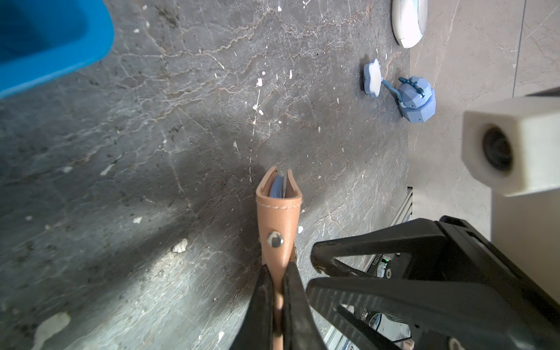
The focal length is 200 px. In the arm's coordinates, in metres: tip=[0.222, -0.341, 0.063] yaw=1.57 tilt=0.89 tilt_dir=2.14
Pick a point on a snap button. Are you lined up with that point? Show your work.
Snap button: pixel (275, 239)
Spot straight below the gripper: (221, 246)
Offset right in the picture: about -0.010 m, after correcting for the viewing angle (in raw pixels, the point is right of the landing spot)
Offset up in the picture: about 0.023 m
Picture right, in the arm's axes = (cos(yaw), sin(yaw)) = (cos(1.57), sin(1.57)) = (0.001, 1.000)
Picture up, in the arm's axes = (-sin(yaw), cos(yaw)) = (-1.000, 0.001)
Move = offset right * picture right + offset up * picture up = -0.010 * (0.001, 1.000) + 0.023 * (-1.000, 0.001) = (-0.023, -0.010) m
Goal = tip + move = (0.222, -0.341) + (-0.023, -0.010) = (0.199, -0.351) m
Length of the move = sqrt((-0.023)^2 + (-0.010)^2) = 0.025 m
Lined up (within 0.02 m)? 0.025 >= 0.02, so no
